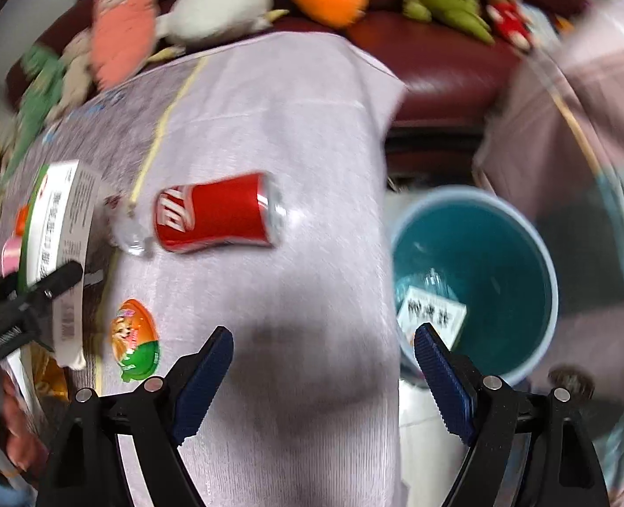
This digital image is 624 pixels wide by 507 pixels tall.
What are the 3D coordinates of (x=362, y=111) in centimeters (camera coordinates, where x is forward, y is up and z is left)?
(27.8, 16.4, -5.6)

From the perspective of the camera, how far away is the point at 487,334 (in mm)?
367

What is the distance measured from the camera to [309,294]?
19.7cm

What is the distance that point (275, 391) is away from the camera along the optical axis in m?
0.17

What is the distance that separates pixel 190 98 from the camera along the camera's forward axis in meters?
0.32

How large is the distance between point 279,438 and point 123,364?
0.14 meters

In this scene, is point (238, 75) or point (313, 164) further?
point (238, 75)

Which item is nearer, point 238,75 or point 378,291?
point 378,291

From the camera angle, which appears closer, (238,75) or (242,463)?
(242,463)

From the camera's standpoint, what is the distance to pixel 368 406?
6.39 inches

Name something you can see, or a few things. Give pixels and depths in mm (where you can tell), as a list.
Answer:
- teal bin [478,278]: 393 mm
- white box [432,322]

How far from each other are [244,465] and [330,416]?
0.08 metres

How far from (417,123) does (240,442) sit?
569 millimetres

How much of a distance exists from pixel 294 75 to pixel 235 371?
0.35 metres

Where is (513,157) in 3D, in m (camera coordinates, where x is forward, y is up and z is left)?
(0.303, 0.147, -0.299)

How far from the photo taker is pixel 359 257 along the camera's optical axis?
0.20 m

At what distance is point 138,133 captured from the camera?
310 millimetres

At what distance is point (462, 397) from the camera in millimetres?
62
